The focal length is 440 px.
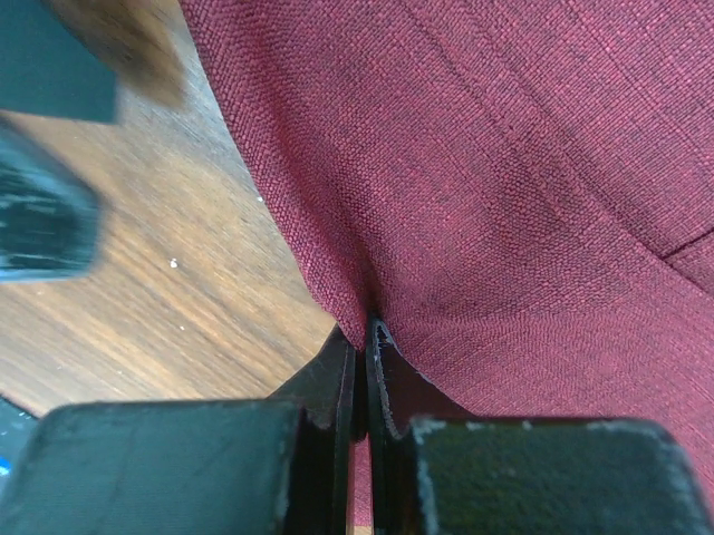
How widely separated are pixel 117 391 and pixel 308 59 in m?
0.182

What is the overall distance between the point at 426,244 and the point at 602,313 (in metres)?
0.053

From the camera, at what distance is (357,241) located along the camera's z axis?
125mm

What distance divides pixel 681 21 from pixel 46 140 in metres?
0.177

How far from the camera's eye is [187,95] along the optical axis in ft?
0.406

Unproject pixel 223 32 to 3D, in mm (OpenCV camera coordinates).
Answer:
(-31, -53, 95)

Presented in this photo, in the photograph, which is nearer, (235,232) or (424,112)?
(424,112)

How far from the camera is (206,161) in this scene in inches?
5.25

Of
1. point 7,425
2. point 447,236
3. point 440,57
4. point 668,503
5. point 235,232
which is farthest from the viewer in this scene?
point 7,425

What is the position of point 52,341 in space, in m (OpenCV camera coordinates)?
(-0.143, 0.031, 0.198)

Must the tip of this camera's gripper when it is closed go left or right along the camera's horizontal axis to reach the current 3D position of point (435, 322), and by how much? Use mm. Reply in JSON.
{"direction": "right", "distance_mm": 23}

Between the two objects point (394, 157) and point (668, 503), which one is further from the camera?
point (394, 157)

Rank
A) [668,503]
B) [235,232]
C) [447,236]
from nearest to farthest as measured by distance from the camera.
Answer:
1. [668,503]
2. [447,236]
3. [235,232]

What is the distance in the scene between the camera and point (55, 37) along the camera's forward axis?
0.099 metres

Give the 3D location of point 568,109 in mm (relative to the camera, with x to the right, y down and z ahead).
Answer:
(46, -38, 99)

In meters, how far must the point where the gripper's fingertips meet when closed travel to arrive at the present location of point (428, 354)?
0.024

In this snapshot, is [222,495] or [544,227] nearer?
[222,495]

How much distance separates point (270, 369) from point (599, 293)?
0.122 metres

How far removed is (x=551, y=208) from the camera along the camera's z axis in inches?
4.30

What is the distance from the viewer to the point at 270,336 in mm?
167

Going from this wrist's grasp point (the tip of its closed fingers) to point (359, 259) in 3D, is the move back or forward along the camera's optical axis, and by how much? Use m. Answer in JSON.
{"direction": "back", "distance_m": 0.022}

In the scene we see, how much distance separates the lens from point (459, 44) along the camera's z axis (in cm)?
9.7

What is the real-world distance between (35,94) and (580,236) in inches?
5.38

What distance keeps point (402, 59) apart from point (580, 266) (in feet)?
0.226

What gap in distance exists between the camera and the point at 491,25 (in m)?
0.093

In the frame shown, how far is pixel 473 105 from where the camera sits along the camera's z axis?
10.3 centimetres

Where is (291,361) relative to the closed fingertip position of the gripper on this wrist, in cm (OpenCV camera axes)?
(-2.8, 1.6, 2.2)
